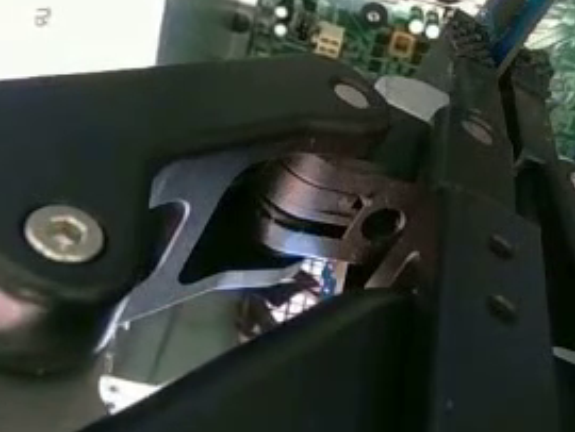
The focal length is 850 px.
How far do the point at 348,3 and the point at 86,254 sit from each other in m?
0.296

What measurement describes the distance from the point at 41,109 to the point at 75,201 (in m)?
0.014

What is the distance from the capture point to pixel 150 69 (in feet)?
0.339

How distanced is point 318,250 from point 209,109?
1.04 inches

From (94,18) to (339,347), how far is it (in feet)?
0.530

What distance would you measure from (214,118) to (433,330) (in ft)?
0.126

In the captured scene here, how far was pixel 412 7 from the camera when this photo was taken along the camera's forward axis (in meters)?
0.349

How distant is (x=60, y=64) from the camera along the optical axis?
0.754 ft

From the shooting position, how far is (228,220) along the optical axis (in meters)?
0.116

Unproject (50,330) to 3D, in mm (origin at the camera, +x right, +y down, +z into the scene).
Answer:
(-19, 9, 75)

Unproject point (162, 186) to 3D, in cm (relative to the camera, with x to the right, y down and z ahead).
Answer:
(-1.3, -0.3, 9.5)

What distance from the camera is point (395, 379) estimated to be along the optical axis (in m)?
0.079

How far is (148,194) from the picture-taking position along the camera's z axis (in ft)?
0.287

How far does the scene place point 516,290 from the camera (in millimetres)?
86

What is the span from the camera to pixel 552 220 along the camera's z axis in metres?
0.113

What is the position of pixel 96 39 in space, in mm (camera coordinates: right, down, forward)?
(-48, -46, 223)

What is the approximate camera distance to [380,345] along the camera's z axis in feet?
0.269
